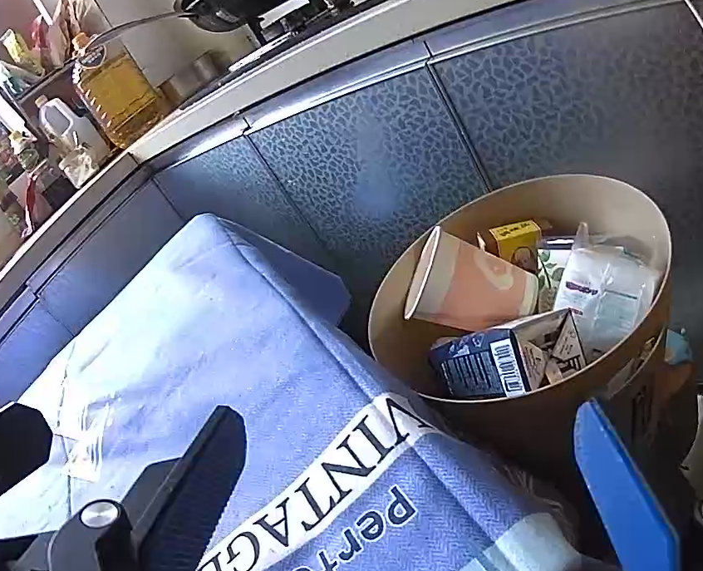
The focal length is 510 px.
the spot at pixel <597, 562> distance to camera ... 6.6in.
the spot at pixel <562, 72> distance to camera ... 19.0in.
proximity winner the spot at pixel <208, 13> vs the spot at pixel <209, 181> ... The spot at pixel <208, 13>.
